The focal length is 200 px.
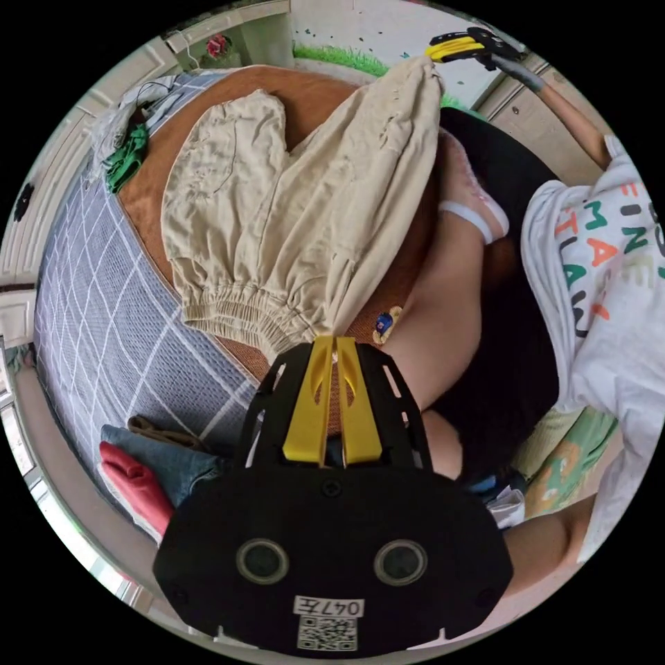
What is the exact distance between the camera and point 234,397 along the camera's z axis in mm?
511

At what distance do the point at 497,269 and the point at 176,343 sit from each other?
41.16 inches

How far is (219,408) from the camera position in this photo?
516mm

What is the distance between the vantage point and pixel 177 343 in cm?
49.1

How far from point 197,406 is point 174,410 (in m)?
0.122

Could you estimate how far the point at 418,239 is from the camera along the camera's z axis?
0.459 metres

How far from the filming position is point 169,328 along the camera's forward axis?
1.592 feet

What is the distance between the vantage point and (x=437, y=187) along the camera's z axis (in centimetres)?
42.9

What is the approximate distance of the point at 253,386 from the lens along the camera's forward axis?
50.6cm

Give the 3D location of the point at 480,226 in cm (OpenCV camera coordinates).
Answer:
(37.4, -28.5, 36.6)

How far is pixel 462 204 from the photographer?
365 mm

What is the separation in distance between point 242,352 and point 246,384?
0.304ft

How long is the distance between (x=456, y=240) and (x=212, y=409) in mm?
843

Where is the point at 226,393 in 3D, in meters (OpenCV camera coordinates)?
(-0.317, 0.163, 0.510)

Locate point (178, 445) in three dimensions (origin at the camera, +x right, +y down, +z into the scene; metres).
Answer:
(-0.496, 0.339, 0.441)

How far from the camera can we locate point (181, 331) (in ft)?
1.600

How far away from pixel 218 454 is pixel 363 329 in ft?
2.118

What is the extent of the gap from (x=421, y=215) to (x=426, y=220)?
0.021m
